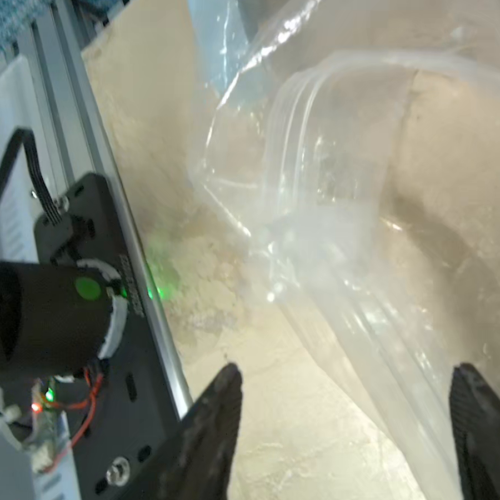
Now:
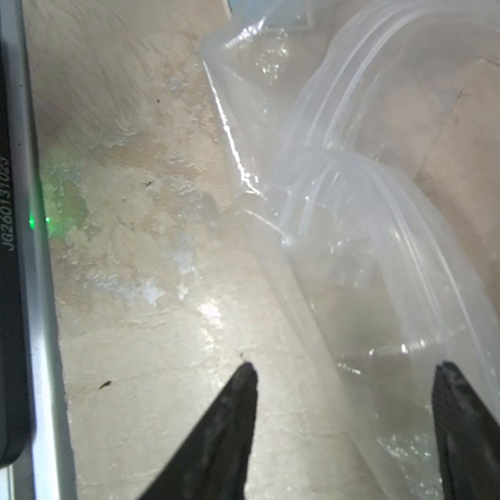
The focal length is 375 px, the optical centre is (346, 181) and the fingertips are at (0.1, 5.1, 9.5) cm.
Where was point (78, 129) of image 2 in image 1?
[161, 221]
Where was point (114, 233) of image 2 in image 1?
[198, 286]
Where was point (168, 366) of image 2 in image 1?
[250, 371]
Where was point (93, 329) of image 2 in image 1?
[200, 356]
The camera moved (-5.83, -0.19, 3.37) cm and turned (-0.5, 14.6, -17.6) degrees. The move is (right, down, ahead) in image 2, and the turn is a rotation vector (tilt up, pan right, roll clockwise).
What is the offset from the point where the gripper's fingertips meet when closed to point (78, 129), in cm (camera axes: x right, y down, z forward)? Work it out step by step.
Match in image 1: (161, 221)
Lens distortion: small
With the camera's turn undone = (161, 221) rotated by (0.5, -14.6, 17.6) degrees = (19, 140)
Disparity in x = 19 - 78 = -59 px
Pixels from centre = 19 - 346 = -327 px
Depth = (focal length · move right - pixels from centre · move ahead) / disparity = (375 · (-5.83) - (-327) · 3.37) / (-59) = (-2186.25 - (-1101.99)) / (-59) = -1084.26 / (-59) = 18.4 cm
Right of the camera ≈ -13.2 cm
Down from the camera ≈ -2.4 cm
From the fingertips = (right, down, depth) - fingertips = (-13.2, -2.4, 18.4) - (0.1, 5.1, 9.5) = (-13.3, -7.5, 8.9) cm
Between the fingers? no
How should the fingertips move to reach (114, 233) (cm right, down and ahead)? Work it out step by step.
Match in image 1: (198, 286)
Lens distortion: small
With the camera's turn undone = (198, 286) rotated by (0.5, -14.6, 17.6) degrees = (44, 226)
Disparity in x = 44 - 114 = -70 px
Pixels from centre = 44 - 346 = -302 px
Depth = (focal length · move right - pixels from centre · move ahead) / disparity = (375 · (-5.83) - (-302) · 3.37) / (-70) = (-2186.25 - (-1017.74)) / (-70) = -1168.51 / (-70) = 16.7 cm
Right of the camera = (x - centre x) · depth / focal length = (114 - 346) · 16.7 / 375 = -10.3 cm
Down from the camera = (y - centre y) · depth / focal length = (233 - 181) · 16.7 / 375 = 2.3 cm
From the fingertips = (right, down, depth) - fingertips = (-10.3, 2.3, 16.7) - (0.1, 5.1, 9.5) = (-10.4, -2.8, 7.2) cm
Between the fingers? no
